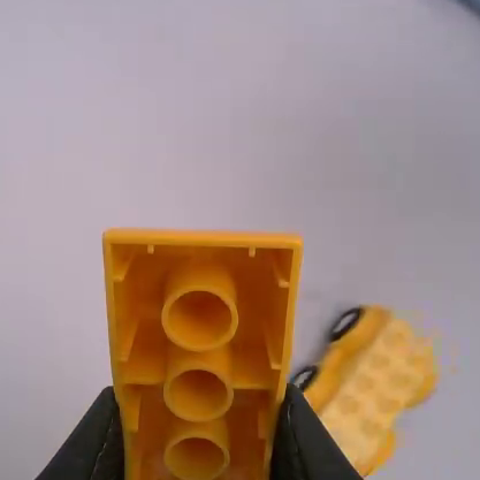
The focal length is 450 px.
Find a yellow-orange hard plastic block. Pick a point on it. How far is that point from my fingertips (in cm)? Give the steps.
Where the fingertips would meet: at (187, 412), depth ≈ 9.5 cm
Yellow-orange hard plastic block: at (202, 302), depth ≈ 9.1 cm
Ahead = object depth - fingertip depth = 9.1 - 9.5 = -0.4 cm
Right of the fingertips ≈ 0.3 cm
Down from the fingertips ≈ -2.4 cm
Total distance = √(ahead² + right² + down²) = √((-0.4)² + 0.3² + (-2.4)²) = 2.5 cm
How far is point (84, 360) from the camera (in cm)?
25.4
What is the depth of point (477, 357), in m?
0.30
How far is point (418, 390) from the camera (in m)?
0.25
